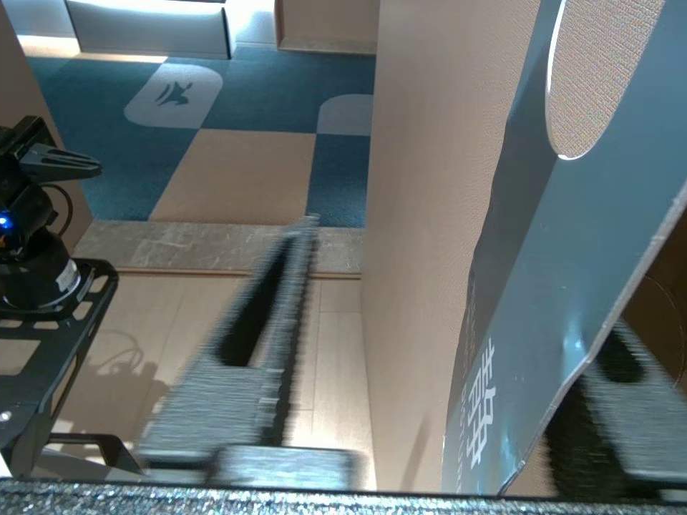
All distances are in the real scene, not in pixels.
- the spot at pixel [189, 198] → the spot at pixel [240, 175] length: 0.22m.
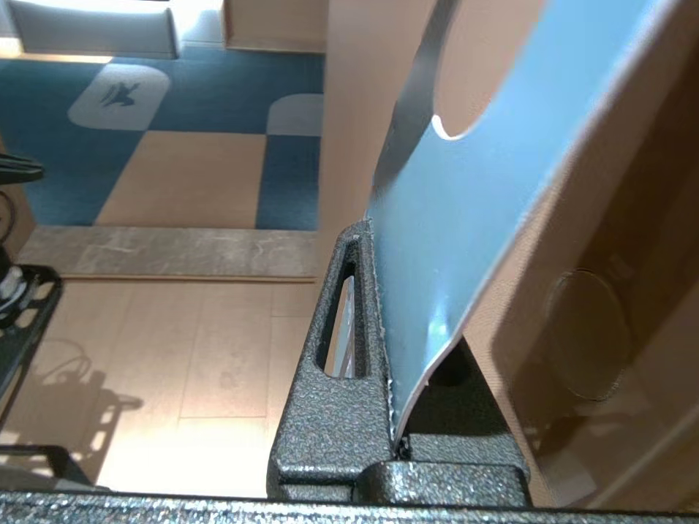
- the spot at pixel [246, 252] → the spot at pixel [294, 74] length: 1.57m.
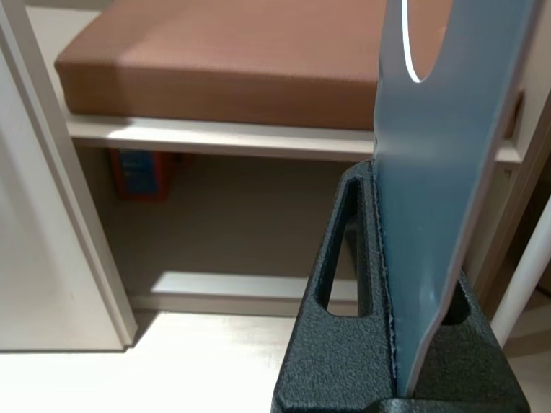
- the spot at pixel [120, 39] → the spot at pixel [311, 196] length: 0.59m.
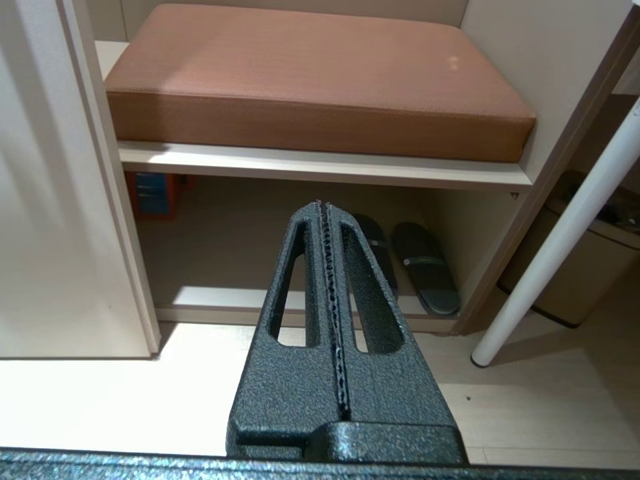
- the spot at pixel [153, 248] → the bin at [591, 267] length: 0.98m.
